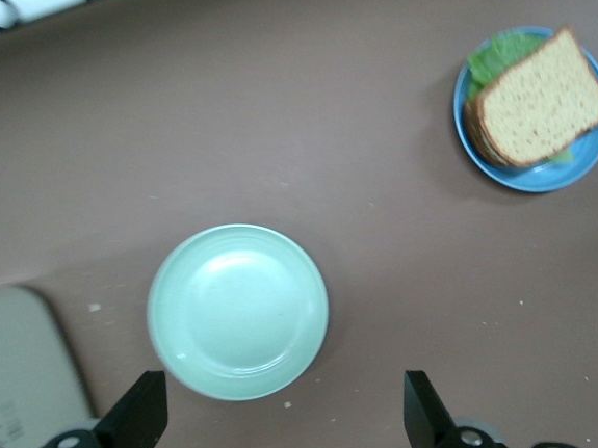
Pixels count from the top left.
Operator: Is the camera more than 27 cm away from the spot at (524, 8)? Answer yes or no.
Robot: yes
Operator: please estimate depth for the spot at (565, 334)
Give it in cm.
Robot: 49.4 cm
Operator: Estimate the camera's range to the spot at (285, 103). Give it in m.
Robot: 0.491 m
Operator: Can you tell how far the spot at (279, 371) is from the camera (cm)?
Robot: 46.4 cm
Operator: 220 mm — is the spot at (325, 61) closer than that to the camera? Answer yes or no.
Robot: no
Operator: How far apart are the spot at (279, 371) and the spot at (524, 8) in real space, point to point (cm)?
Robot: 54.9 cm
